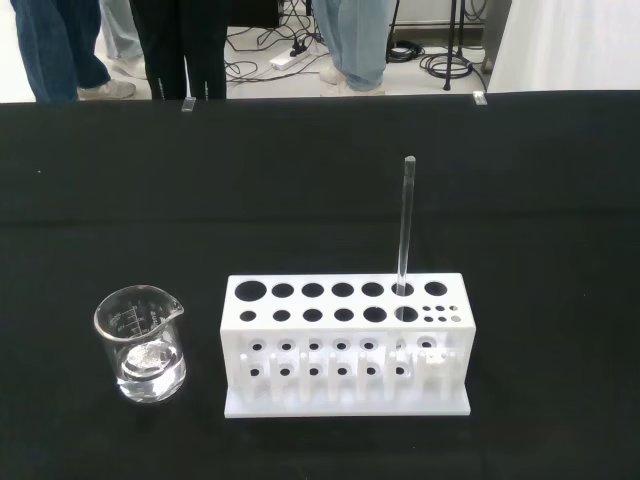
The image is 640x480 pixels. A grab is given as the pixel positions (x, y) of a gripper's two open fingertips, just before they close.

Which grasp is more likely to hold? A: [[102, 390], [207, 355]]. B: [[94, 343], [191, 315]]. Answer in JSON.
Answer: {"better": "B", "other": "slips"}

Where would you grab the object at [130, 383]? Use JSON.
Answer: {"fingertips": [[93, 347], [192, 315]]}

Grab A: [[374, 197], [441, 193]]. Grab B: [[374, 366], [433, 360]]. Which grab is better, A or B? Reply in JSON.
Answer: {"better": "A", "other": "slips"}

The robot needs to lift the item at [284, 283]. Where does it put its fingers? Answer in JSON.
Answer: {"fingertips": [[387, 201], [394, 178]]}

